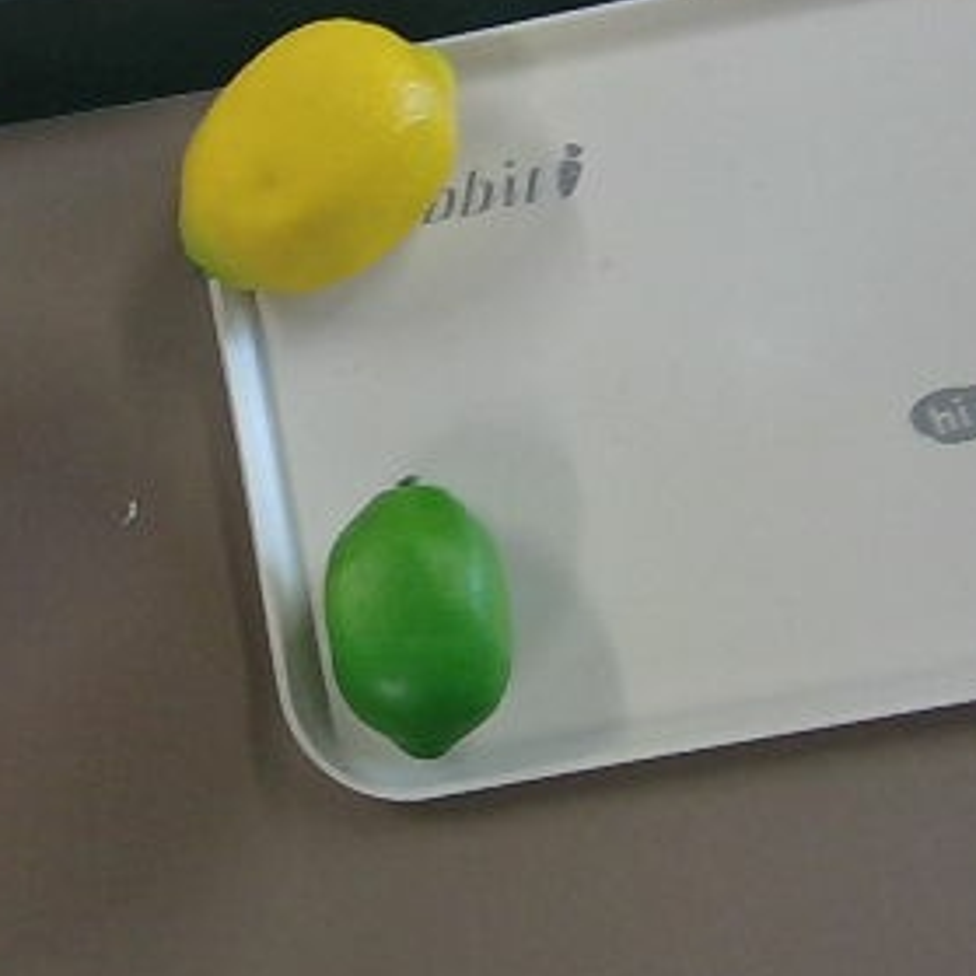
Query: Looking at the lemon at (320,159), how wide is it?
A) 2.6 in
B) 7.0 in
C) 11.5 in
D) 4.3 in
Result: A
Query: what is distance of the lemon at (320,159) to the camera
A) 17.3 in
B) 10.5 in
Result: A
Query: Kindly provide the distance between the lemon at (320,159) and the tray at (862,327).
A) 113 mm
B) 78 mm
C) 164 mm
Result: C
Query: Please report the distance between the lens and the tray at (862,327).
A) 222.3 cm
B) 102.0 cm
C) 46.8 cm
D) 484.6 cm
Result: C
